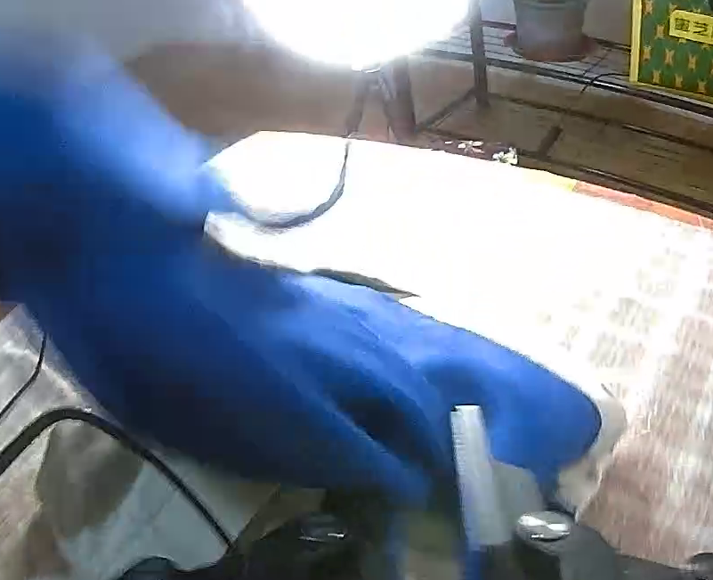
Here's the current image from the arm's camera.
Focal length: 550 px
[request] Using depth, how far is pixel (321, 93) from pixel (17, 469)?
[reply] Around 56 in.
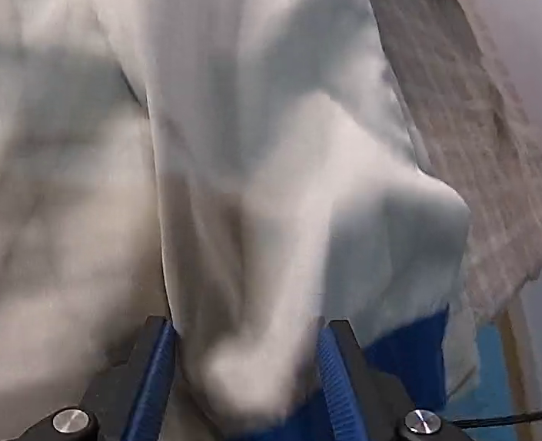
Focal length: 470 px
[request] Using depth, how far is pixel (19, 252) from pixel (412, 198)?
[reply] Around 6 in.
